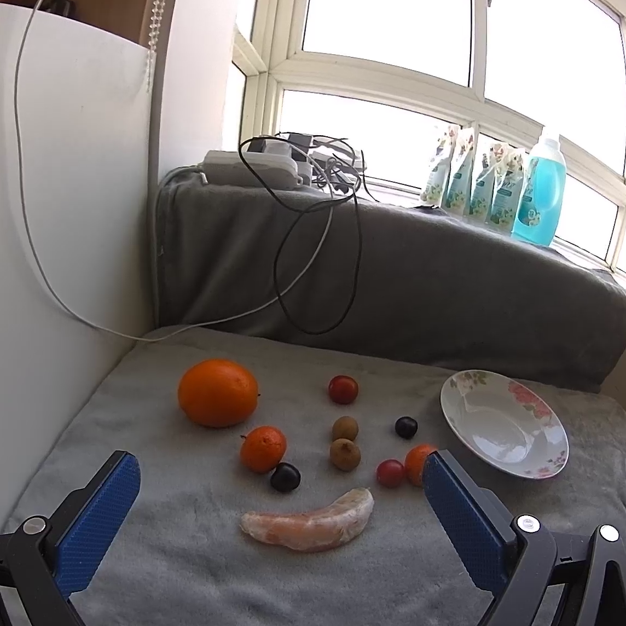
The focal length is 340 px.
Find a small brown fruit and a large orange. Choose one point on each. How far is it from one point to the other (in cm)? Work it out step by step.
Small brown fruit: pixel (344, 454), depth ≈ 28.0 cm
Large orange: pixel (216, 392), depth ≈ 29.2 cm
Difference across the image ≈ 12.4 cm
Depth difference = 29.2 − 28.0 = 1.2 cm
Total distance = √(difference across the image² + depth difference²) = √(12.4² + 1.2²) = 12.5 cm
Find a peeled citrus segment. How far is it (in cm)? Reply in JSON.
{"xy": [326, 528], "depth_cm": 21.2}
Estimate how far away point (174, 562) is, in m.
0.194
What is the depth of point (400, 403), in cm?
36.8
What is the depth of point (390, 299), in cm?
42.2
